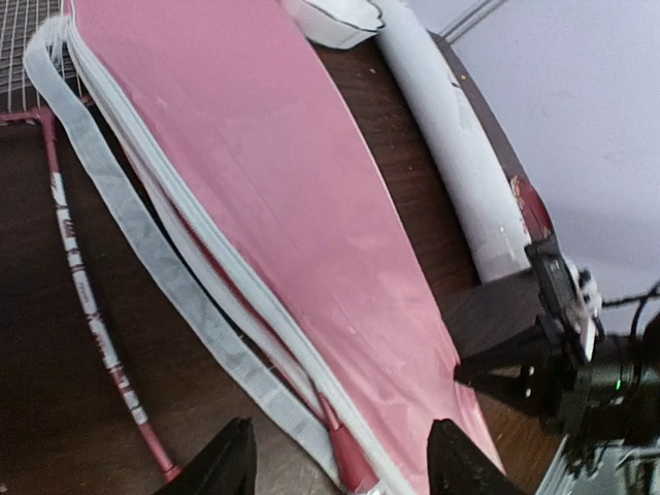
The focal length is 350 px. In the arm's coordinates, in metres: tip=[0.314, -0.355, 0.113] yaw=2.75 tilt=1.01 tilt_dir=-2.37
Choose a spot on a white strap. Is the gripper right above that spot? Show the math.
White strap: at (147, 241)
Going straight down, the gripper lands at: (242, 424)
Error right in the picture ≈ -0.068 m
Error up in the picture ≈ 0.090 m
Picture right, in the arm's axes = (cos(yaw), sin(yaw)) = (cos(2.75), sin(2.75)) = (-0.924, 0.382)
Picture up, in the arm's axes = (-sin(yaw), cos(yaw)) = (-0.382, -0.924)
Move = error right · picture right + error up · picture up = -0.068 · (-0.924, 0.382) + 0.090 · (-0.382, -0.924) = (0.028, -0.109) m
New position = tip + move = (0.314, -0.355) + (0.028, -0.109) = (0.342, -0.464) m
Length of the move = √(0.028² + (-0.109)²) = 0.113 m
Lined up (within 0.02 m)? 0.113 ≥ 0.02, so no
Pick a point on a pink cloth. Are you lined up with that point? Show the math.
Pink cloth: at (237, 98)
Going straight down, the gripper lands at: (242, 424)
Error right in the picture ≈ -0.042 m
Error up in the picture ≈ 0.202 m
Picture right, in the arm's axes = (cos(yaw), sin(yaw)) = (cos(2.75), sin(2.75)) = (-0.924, 0.382)
Picture up, in the arm's axes = (-sin(yaw), cos(yaw)) = (-0.382, -0.924)
Move = error right · picture right + error up · picture up = -0.042 · (-0.924, 0.382) + 0.202 · (-0.382, -0.924) = (-0.038, -0.203) m
New position = tip + move = (0.314, -0.355) + (-0.038, -0.203) = (0.276, -0.558) m
Length of the move = √((-0.038)² + (-0.203)²) = 0.207 m
Lined up (within 0.02 m)? 0.207 ≥ 0.02, so no
